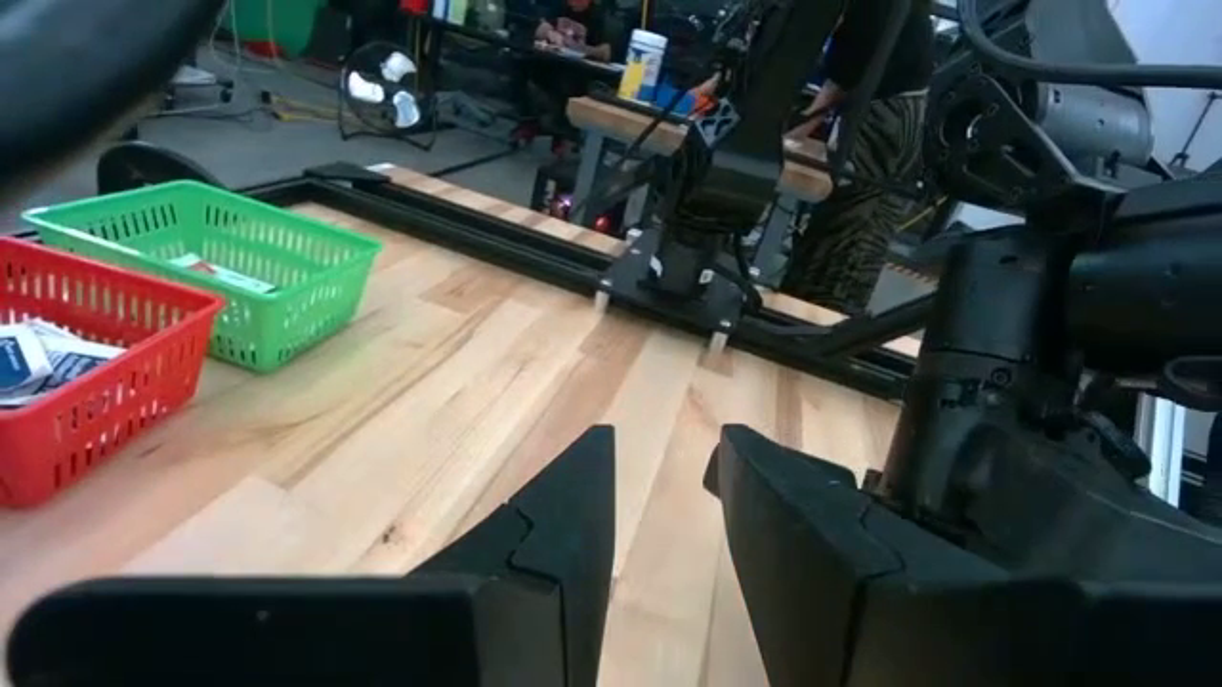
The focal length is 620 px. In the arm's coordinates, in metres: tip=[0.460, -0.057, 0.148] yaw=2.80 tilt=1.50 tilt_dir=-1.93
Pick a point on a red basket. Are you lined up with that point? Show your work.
Red basket: pixel (125, 308)
Where the gripper would land, going straight down: below the picture
Gap right in the picture ≈ -0.243 m
Gap up in the picture ≈ 0.198 m
Picture right, in the arm's axes = (cos(yaw), sin(yaw)) = (cos(2.80), sin(2.80)) = (-0.942, 0.335)
Picture up, in the arm's axes = (-sin(yaw), cos(yaw)) = (-0.335, -0.942)
Move = gap right × picture right + gap up × picture up = -0.243 × (-0.942, 0.335) + 0.198 × (-0.335, -0.942) = (0.163, -0.268) m
New position = tip + move = (0.460, -0.057) + (0.163, -0.268) = (0.623, -0.325) m
Distance to move = √(0.163² + (-0.268)²) = 0.314 m
Lined up (within 0.02 m)? 0.314 ≥ 0.02, so no
